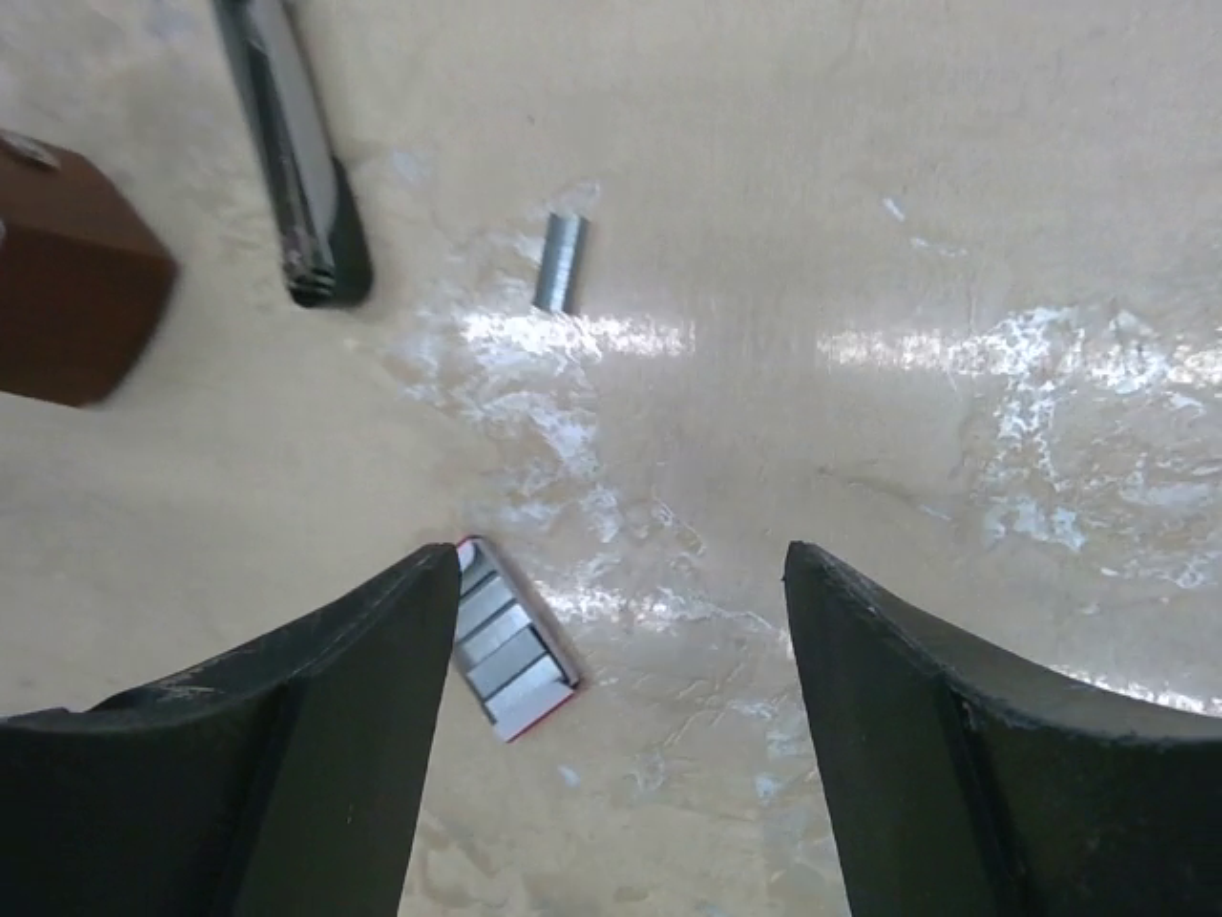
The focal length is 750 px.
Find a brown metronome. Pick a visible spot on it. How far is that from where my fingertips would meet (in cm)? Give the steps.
Where the fingertips would meet: at (619, 560), depth ≈ 14.9 cm
Brown metronome: at (86, 272), depth ≈ 31.8 cm
Forward = object depth - fingertip depth = 31.8 - 14.9 = 16.9 cm
Right of the fingertips ≈ -23.0 cm
Down from the fingertips ≈ -10.3 cm
Total distance = sqrt(forward^2 + right^2 + down^2) = sqrt(16.9^2 + (-23.0)^2 + (-10.3)^2) = 30.3 cm
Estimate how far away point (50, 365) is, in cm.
33.6
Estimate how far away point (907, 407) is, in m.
0.245
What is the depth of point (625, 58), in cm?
27.3
